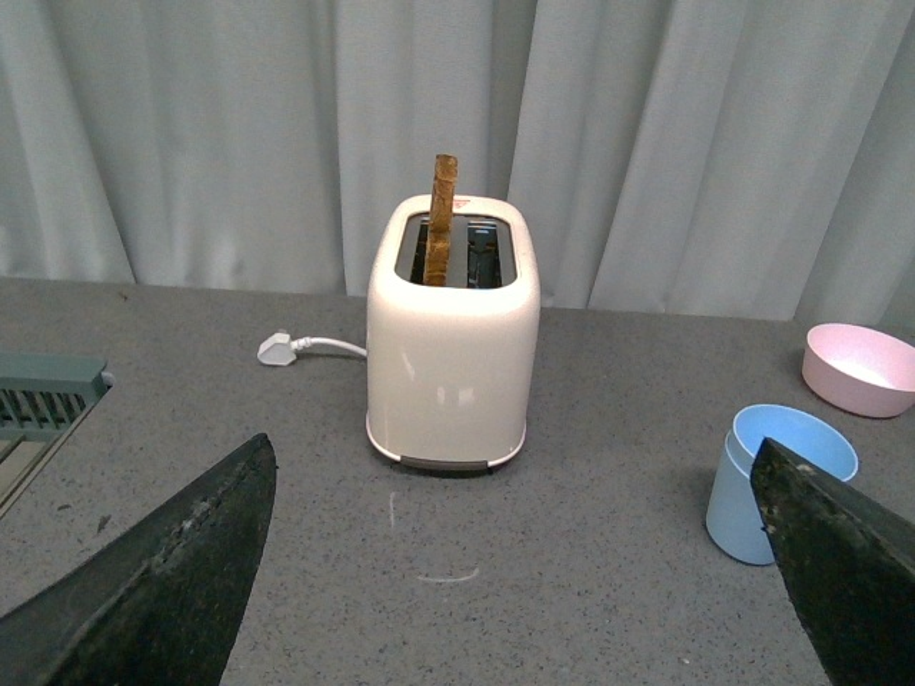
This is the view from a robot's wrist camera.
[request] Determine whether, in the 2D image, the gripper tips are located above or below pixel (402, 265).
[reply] below
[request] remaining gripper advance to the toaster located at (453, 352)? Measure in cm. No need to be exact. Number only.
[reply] 27
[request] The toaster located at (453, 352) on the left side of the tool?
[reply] yes
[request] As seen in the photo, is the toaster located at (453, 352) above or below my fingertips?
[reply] above
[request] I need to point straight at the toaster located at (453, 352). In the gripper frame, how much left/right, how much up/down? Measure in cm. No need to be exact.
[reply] 1 to the left and 13 down
